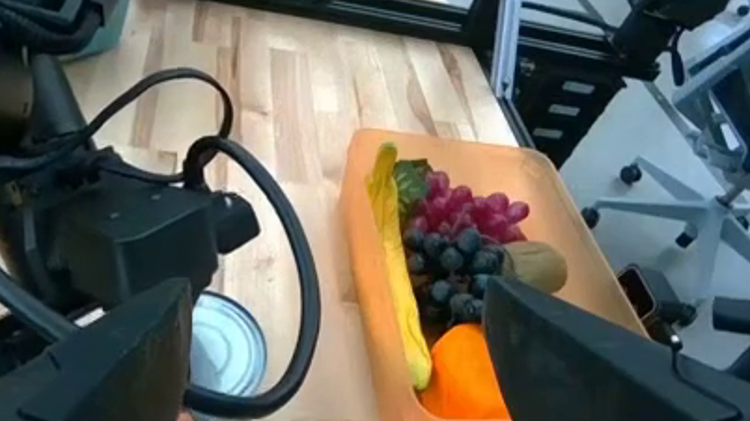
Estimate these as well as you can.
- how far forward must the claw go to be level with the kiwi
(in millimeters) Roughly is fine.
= 320
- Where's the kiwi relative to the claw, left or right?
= right
